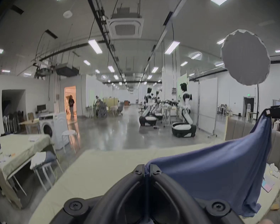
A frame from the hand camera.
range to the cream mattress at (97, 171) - 69 centimeters
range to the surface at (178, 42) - 327 centimeters
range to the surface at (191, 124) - 272 centimeters
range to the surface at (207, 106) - 285 centimeters
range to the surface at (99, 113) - 653 centimeters
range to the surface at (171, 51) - 421 centimeters
